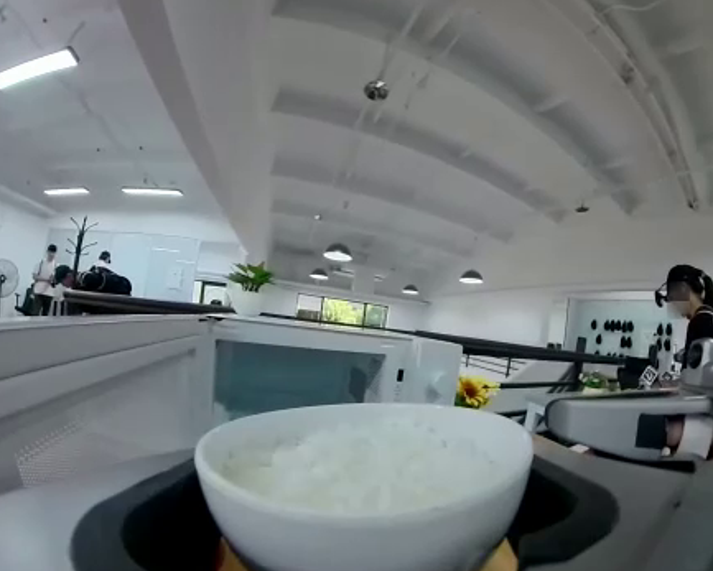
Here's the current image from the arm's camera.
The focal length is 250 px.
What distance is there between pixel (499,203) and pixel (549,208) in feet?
3.3
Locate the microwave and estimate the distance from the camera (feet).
(303,374), 2.0 ft
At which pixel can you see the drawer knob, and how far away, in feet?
not found
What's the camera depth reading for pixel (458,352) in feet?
1.4
